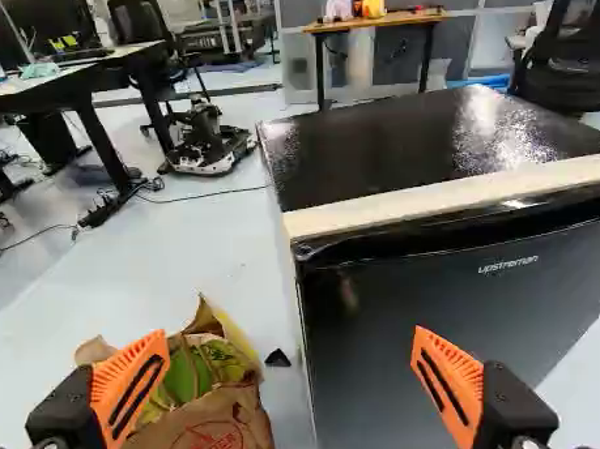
depth at the paper bag at pixel (199, 445) - 0.62 m
depth at the pale strip at pixel (458, 197) - 0.33 m
depth at the spot at pixel (181, 171) - 2.24 m
depth at the spot at pixel (208, 71) - 5.30 m
depth at the spot at pixel (64, 145) - 2.72 m
depth at the spot at pixel (353, 17) - 2.65 m
